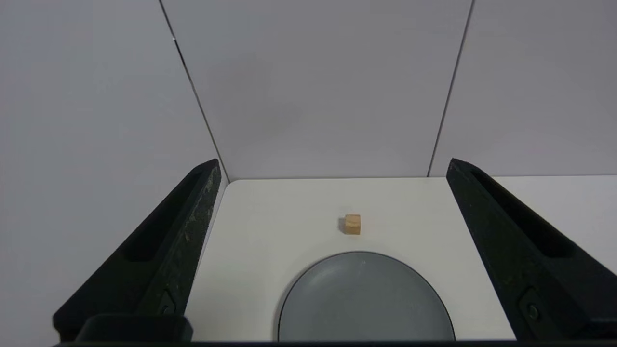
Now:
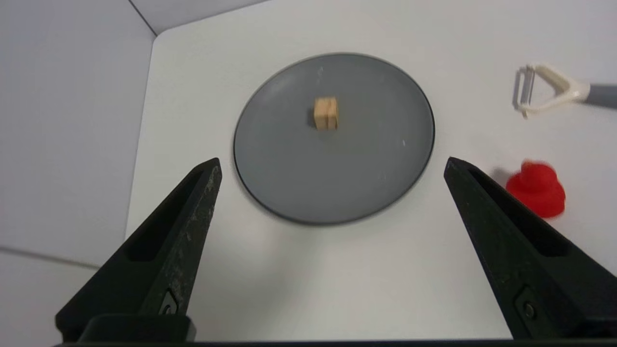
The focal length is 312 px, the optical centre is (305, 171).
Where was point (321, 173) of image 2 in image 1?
out of view
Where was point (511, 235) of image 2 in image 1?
on the gripper
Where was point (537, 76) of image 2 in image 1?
hidden
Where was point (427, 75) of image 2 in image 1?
[451, 285]
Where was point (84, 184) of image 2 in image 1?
hidden
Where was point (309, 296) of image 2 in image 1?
out of view
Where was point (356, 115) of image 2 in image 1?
[386, 309]
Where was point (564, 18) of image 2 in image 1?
hidden
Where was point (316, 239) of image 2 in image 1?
out of view
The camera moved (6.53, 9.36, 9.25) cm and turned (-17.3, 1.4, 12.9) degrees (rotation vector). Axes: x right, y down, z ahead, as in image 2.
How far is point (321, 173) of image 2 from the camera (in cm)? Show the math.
In image 1: out of view, so can't triangulate
Depth: about 34.7 cm
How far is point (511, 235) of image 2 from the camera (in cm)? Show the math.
In image 1: it moves with the camera, so can't triangulate
Depth: about 8.1 cm
